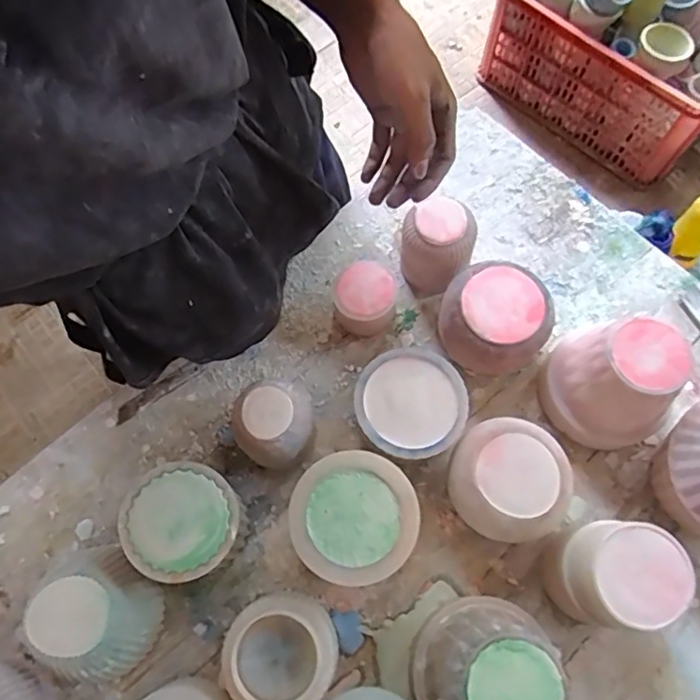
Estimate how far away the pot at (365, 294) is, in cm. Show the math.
Opposite edges: (365, 260), (365, 336)
Physical size ≈ 7.9 cm
Size in the image = 336 - 260 = 76 px
Focal length ≈ 590 px
Distance = focal length · physical size / size in the image = 590 · 7.9 / 76 = 61.3 cm
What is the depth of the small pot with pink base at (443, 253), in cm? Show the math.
Opposite edges: (437, 196), (437, 295)
Physical size ≈ 10.3 cm
Size in the image = 295 - 196 = 99 px
Distance = focal length · physical size / size in the image = 590 · 10.3 / 99 = 61.4 cm
